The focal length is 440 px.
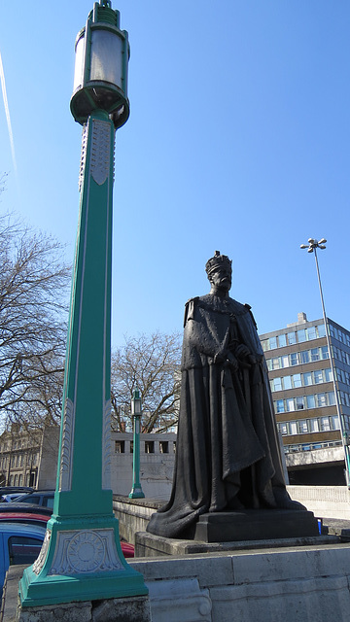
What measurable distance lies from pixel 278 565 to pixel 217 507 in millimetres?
1019

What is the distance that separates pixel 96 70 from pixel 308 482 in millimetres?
40523

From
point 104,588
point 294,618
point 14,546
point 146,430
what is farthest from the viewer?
point 146,430

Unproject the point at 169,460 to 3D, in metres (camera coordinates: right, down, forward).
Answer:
(-0.34, 9.54, 28.28)

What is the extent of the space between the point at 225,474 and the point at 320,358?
147 feet

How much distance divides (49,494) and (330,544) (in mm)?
8811

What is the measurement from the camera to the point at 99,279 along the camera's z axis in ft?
11.1

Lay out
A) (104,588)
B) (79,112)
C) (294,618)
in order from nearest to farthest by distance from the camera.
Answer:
(104,588)
(294,618)
(79,112)

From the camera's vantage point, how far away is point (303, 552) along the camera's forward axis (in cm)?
336

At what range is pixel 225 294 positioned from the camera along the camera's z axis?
18.3 feet

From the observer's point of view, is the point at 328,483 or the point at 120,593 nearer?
the point at 120,593

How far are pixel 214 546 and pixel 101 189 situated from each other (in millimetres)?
3133

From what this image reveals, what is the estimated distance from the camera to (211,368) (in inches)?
189

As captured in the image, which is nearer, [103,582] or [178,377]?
[103,582]

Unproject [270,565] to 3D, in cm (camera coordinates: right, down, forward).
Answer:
(70, 185, 322)

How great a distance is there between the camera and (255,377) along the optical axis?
16.4ft

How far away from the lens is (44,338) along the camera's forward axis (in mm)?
19484

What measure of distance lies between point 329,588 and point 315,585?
0.12 metres

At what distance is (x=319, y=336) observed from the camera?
155ft

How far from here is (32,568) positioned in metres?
2.81

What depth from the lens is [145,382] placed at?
34.4m

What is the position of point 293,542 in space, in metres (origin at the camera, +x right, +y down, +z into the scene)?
(1.06, 2.07, 3.95)
